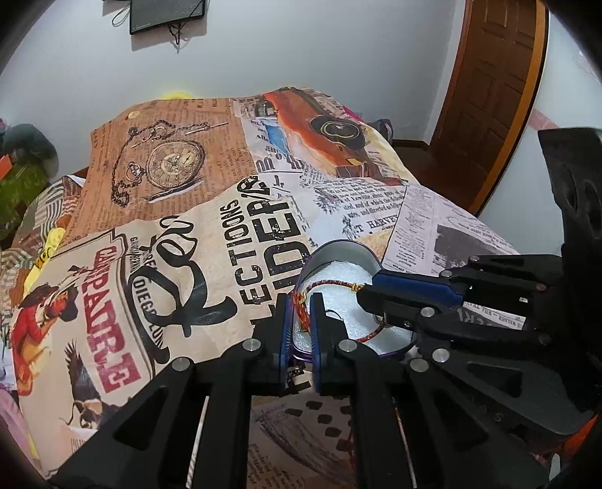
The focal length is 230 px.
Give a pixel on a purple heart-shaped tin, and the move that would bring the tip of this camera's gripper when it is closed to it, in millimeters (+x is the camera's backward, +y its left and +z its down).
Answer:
(341, 253), offset (-53, -32, -26)

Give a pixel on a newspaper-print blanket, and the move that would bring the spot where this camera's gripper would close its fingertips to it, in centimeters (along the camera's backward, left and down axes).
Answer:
(188, 233), offset (-11.2, 12.9, -4.5)

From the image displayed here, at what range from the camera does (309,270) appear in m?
0.170

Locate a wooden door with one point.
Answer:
[493,87]

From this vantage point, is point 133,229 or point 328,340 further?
point 133,229

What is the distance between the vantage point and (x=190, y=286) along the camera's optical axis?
0.553ft

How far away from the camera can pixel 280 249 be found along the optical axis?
0.674 feet

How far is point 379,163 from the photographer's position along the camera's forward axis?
21.02 inches

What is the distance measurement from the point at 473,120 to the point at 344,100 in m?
1.072

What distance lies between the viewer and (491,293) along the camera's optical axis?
100mm

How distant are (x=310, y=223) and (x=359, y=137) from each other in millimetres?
462

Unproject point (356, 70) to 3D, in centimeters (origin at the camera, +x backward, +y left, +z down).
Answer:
(-118.9, -36.4, -114.4)

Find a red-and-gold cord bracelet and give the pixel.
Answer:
(331, 283)

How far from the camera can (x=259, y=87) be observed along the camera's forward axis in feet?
3.659

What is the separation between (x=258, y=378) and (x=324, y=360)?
0.024 metres

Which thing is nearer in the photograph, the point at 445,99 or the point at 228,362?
the point at 228,362

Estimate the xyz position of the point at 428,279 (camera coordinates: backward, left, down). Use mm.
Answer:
(-121, -75, 22)

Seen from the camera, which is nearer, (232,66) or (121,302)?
(121,302)

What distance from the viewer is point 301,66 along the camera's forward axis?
1086 millimetres

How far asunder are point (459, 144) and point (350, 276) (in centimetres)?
201.9

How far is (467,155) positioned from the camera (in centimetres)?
143.5
